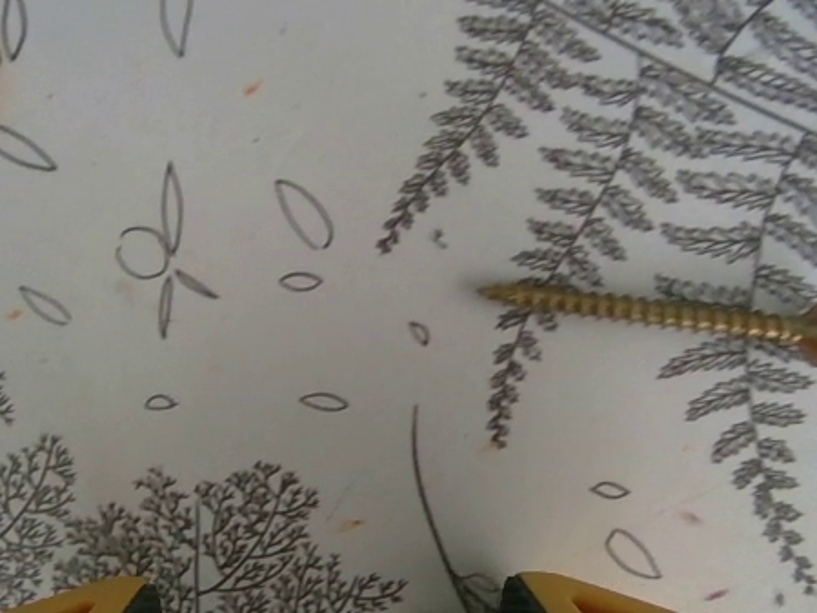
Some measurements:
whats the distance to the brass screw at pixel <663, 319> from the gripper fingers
0.055 m.
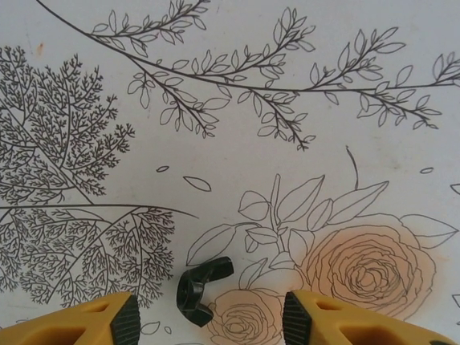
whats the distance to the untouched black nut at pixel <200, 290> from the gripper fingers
0.007 m.
